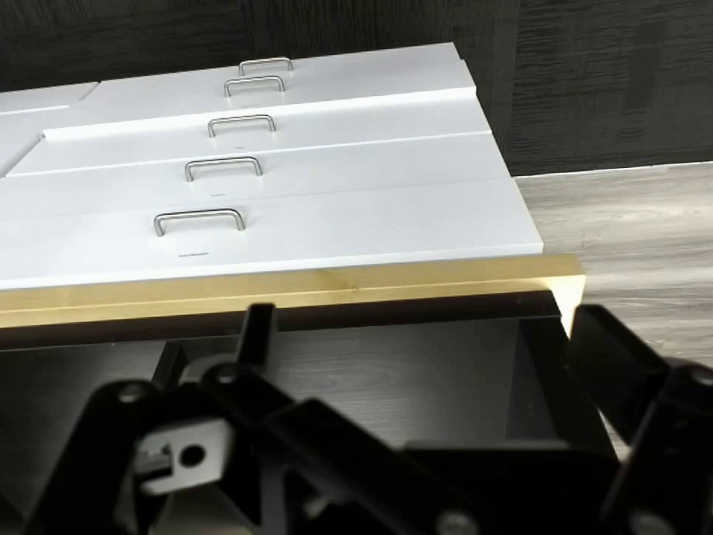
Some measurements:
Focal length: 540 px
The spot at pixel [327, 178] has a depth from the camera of 29.3 in.
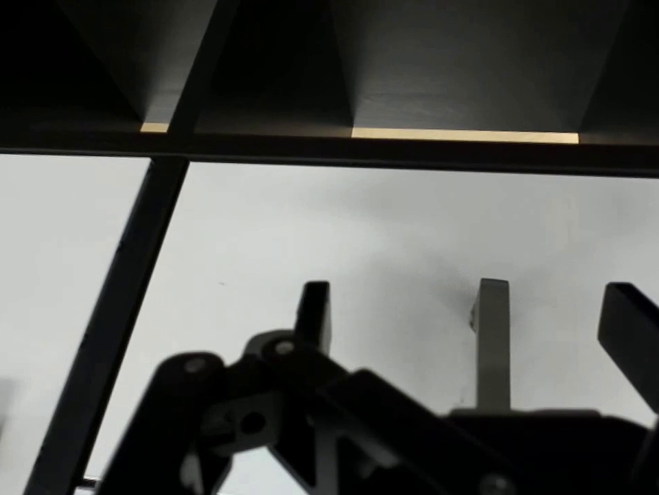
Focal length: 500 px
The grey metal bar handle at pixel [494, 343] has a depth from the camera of 7.2 in.
